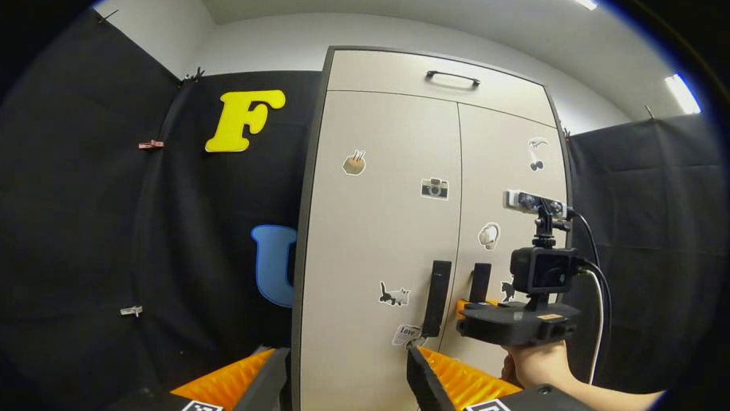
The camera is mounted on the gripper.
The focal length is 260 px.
Roughly how far is the spot at (179,156) from the spot at (411,77) in the actual scene? [cm]
Answer: 85.0 centimetres
Who's farther from the camera here, the spot at (416,407) or the spot at (152,204)?
Answer: the spot at (152,204)
Between the spot at (183,231) and the spot at (337,260), which is nearer the lens?
Answer: the spot at (337,260)
Does the camera see the spot at (411,77) at a greater distance than the spot at (297,168)? (yes/no)
Answer: no
Looking at this photo, what's the depth of the spot at (179,156)? [cm]
Answer: 76.8 centimetres
Give an estimate of the distance between the spot at (416,407) and the spot at (297,168). [cm]
Answer: 87.9 centimetres
